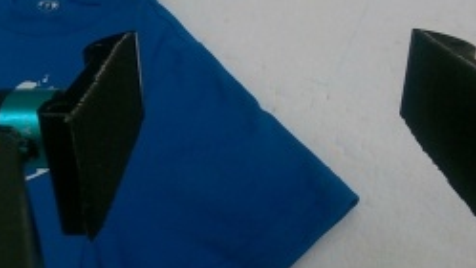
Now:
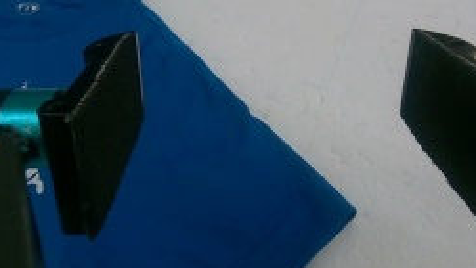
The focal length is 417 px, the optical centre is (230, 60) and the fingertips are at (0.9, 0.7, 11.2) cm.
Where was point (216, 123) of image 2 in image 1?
[227, 116]
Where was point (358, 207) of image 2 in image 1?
[360, 195]
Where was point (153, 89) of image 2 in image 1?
[167, 83]
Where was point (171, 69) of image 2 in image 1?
[184, 65]
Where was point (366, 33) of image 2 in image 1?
[370, 34]
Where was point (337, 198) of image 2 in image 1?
[341, 186]
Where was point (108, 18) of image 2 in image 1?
[124, 16]
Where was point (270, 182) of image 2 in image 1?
[277, 172]
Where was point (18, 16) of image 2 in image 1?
[38, 13]
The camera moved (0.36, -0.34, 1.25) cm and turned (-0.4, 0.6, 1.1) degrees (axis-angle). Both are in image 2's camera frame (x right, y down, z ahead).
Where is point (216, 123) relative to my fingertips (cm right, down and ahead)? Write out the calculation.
In image 1: (227, 116)
Lens distortion: small
Corrected for the turn = (227, 116) rotated by (0.4, -0.6, -1.1) degrees = (224, 113)
Shift in y = 113 − 123 = -10 px
Pixels from centre = 113 − 60 = 53 px
Depth = (focal length × move down − pixels from centre × move ahead) ÷ shift = (417 × (-0.34) − 53 × 1.25) ÷ (-10) = (-141.78 − 66.25) ÷ (-10) = -208.03 ÷ (-10) = 20.8 cm
Right of the camera = (x − centre x) × depth ÷ focal length = (216 − 230) × 20.8 ÷ 417 = -0.7 cm
Down from the camera = (y − centre y) × depth ÷ focal length = (123 − 60) × 20.8 ÷ 417 = 3.1 cm
From the fingertips = (right, down, depth) − fingertips = (-0.7, 3.1, 20.8) − (0.9, 0.7, 11.2) = (-1.6, 2.4, 9.6) cm
Between the fingers? no
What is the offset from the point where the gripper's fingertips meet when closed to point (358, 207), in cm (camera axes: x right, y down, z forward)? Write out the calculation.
In image 1: (360, 195)
Lens distortion: small
Corrected for the turn = (360, 195) rotated by (0.4, -0.6, -1.1) degrees = (357, 189)
Shift in y = 189 − 207 = -18 px
Pixels from centre = 189 − 60 = 129 px
Depth = (focal length × move down − pixels from centre × move ahead) ÷ shift = (417 × (-0.34) − 129 × 1.25) ÷ (-18) = (-141.78 − 161.25) ÷ (-18) = -303.03 ÷ (-18) = 16.8 cm
Right of the camera = (x − centre x) × depth ÷ focal length = (358 − 230) × 16.8 ÷ 417 = 5.2 cm
Down from the camera = (y − centre y) × depth ÷ focal length = (207 − 60) × 16.8 ÷ 417 = 5.9 cm
From the fingertips = (right, down, depth) − fingertips = (5.2, 5.9, 16.8) − (0.9, 0.7, 11.2) = (4.3, 5.2, 5.6) cm
Between the fingers? no
